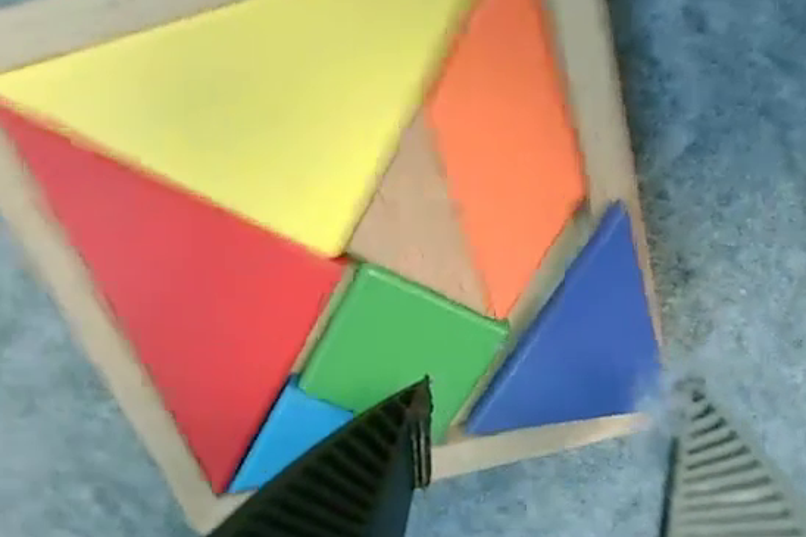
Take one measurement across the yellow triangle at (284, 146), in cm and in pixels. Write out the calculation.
True size ~ 4.5 cm
Edge pixels: (240, 3), (316, 249)
Apparent size = sqrt((316 - 240)**2 + (249 - 3)**2) = 257 px
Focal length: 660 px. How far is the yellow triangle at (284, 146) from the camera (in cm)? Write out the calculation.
Depth = focal length * true size / apparent size = 660 * 4.5 / 257 = 11.6 cm
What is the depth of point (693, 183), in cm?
14.0
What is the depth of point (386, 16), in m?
0.113
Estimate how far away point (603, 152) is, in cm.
12.7
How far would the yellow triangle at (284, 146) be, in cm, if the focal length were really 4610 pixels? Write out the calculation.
Depth = focal length * true size / apparent size = 4610 * 4.5 / 257 = 80.7 cm
